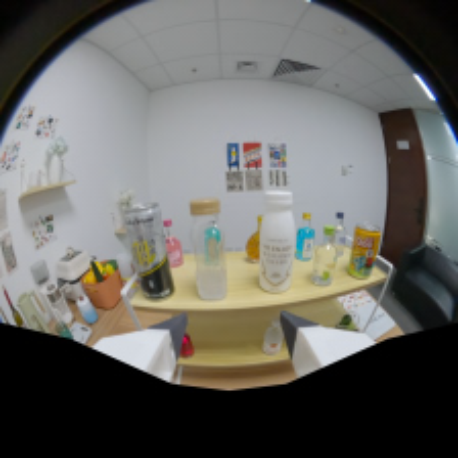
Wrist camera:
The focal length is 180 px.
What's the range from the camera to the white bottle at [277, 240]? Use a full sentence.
The camera depth at the white bottle at [277, 240] is 23.2 cm.

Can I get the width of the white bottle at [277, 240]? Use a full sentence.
The white bottle at [277, 240] has a width of 4.5 cm.

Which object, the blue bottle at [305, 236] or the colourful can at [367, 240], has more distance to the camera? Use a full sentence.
Of the blue bottle at [305, 236] and the colourful can at [367, 240], the camera is farther from the blue bottle.

